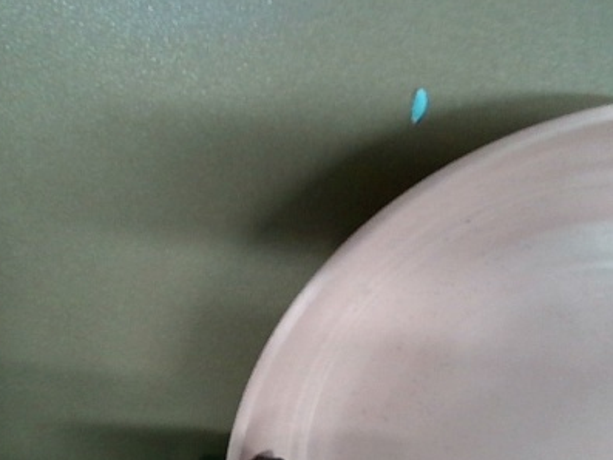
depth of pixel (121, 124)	14.4 centimeters
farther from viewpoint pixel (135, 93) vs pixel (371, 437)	pixel (371, 437)
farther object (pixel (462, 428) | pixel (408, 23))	pixel (462, 428)
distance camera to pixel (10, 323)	15.3 centimeters
